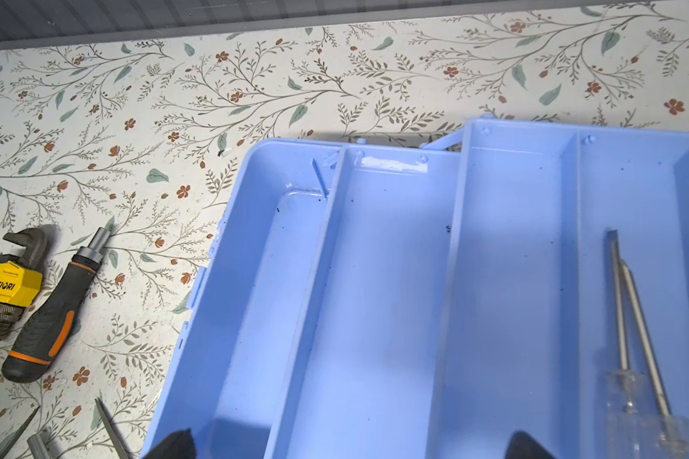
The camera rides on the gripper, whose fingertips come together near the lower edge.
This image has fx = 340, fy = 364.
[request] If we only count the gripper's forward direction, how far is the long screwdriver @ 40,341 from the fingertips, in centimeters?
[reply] That'd be 19.4 centimeters.
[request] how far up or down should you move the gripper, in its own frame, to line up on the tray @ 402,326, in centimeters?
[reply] The up/down offset of the tray @ 402,326 from the tool axis, in the gripper frame, is 5.0 centimeters down.
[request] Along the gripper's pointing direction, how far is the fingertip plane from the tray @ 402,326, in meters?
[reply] About 0.117 meters.
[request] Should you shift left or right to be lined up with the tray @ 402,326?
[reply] right
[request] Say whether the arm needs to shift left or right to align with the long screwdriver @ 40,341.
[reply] Going by the photo, left.
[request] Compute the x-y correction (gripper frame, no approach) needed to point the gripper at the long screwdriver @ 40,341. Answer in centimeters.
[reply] It's 28.7 centimeters left and 12.3 centimeters down in the gripper's frame.
